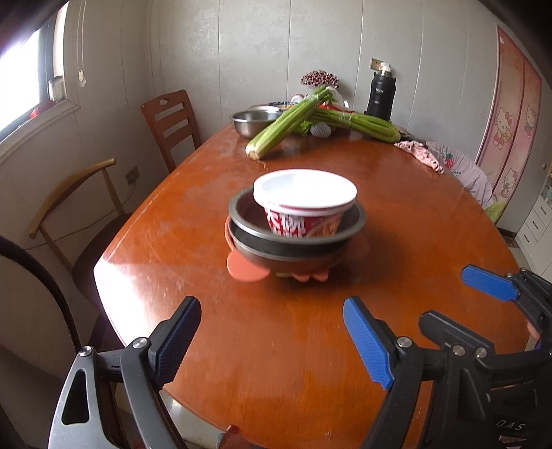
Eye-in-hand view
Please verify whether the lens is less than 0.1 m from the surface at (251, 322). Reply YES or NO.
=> NO
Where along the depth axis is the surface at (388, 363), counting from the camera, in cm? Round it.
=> 6 cm from the camera.
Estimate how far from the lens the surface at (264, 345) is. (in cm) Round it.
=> It's roughly 18 cm from the lens.
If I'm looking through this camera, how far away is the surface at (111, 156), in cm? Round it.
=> The surface at (111, 156) sits about 80 cm away.
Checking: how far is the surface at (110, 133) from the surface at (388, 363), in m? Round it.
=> Close to 1.28 m.
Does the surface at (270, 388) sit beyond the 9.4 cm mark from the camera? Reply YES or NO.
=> YES
